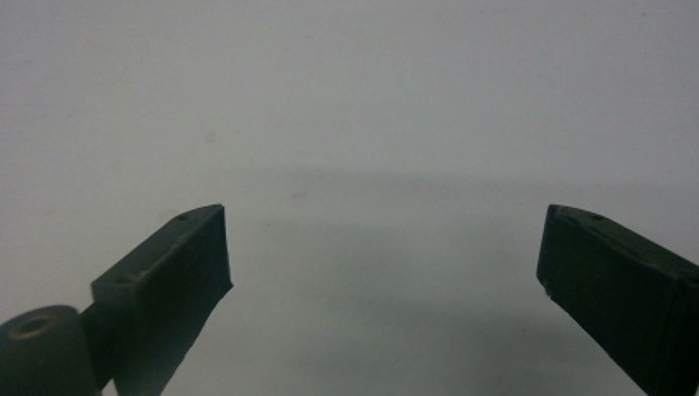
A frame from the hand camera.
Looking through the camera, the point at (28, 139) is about 0.198 metres away.
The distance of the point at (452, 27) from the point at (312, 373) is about 0.190 metres.
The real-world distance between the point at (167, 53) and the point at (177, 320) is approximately 0.204 metres.
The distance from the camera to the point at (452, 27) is 0.203 metres.
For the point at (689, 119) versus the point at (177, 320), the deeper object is the point at (689, 119).
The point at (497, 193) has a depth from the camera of 0.151 metres.
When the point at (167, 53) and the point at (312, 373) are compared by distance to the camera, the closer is the point at (312, 373).
